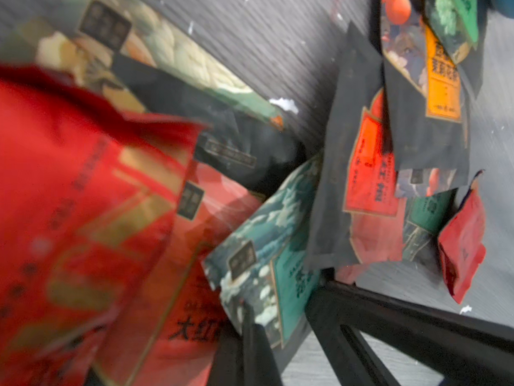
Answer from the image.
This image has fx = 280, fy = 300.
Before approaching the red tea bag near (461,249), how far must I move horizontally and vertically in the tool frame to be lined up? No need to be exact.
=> Move 165 millimetres right and 43 millimetres down.
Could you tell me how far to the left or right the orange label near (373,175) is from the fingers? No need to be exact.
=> About 56 millimetres right, I think.
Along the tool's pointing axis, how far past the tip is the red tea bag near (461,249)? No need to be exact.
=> Estimated 99 millimetres.
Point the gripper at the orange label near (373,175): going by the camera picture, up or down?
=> Up, toward the orange label near (373,175).
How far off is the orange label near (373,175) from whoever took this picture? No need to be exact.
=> Depth: 114 millimetres.
